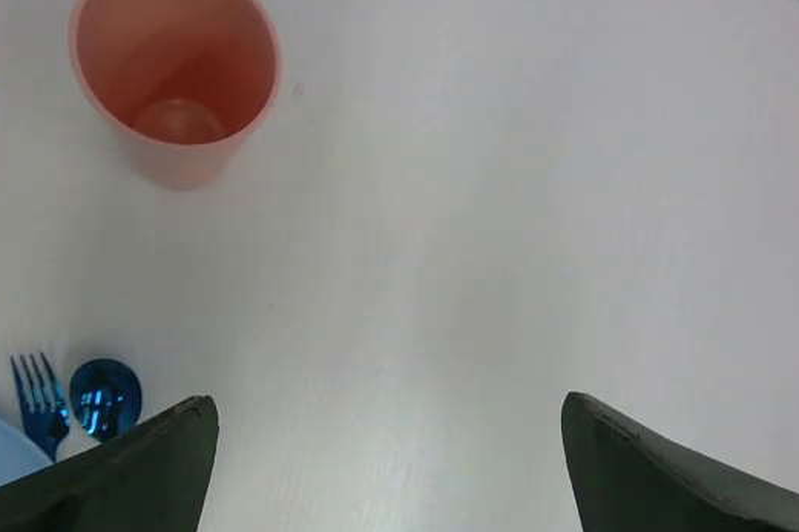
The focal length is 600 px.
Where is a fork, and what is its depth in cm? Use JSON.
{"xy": [40, 397], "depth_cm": 34.9}
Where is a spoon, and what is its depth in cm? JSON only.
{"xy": [105, 388], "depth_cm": 34.7}
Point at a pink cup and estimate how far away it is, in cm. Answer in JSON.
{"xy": [172, 43], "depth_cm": 31.6}
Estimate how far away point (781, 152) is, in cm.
56.2
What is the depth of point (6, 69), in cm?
34.9
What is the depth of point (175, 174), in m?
0.322
